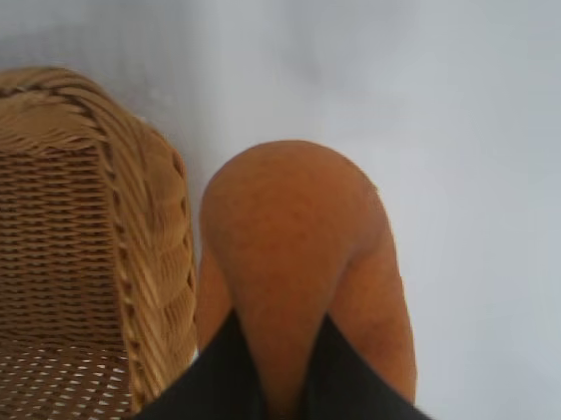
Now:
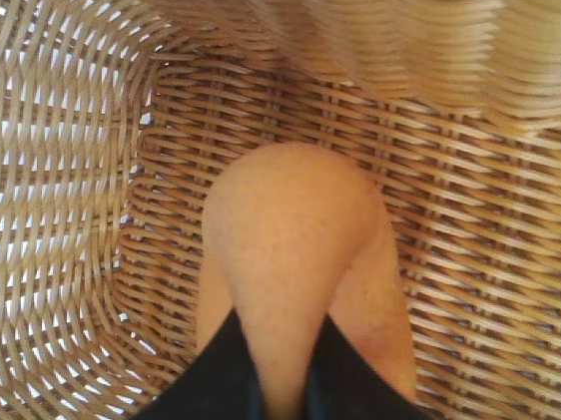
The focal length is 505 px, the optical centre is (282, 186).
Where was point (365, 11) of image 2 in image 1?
out of view
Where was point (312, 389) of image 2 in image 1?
on the gripper
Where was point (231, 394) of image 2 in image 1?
on the gripper
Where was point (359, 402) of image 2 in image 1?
on the gripper
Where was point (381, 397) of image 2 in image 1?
on the gripper
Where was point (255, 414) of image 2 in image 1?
on the gripper
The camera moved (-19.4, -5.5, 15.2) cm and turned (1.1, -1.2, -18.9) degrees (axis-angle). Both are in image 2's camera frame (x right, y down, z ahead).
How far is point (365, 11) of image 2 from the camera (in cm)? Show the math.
Same point in image 1: out of view, so can't triangulate
Depth by eye ≈ 11.8 cm
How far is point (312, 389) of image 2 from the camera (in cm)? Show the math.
Same point in image 1: it moves with the camera, so can't triangulate
Depth by eye ≈ 7.5 cm
